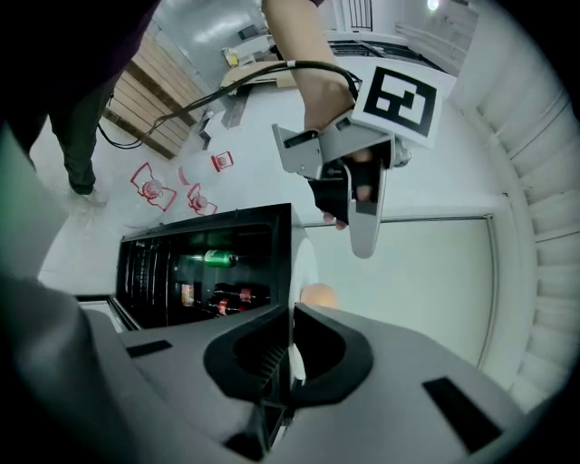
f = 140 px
The point at (221, 127) lies at roughly 103.1 centimeters from the camera.
The straight-line distance between the point at (221, 127) and the point at (410, 250) is 186.2 centimeters.
Along the camera's viewing axis, the point at (372, 275) is 81.1 centimeters out.
Seen from the camera, the point at (371, 204) lies at a depth of 10.8 centimeters.
A straight line from the point at (371, 204) to the point at (369, 198) would be 0.5 centimeters long.
Along the camera's viewing axis, the point at (369, 198) is 10.9 centimeters out.
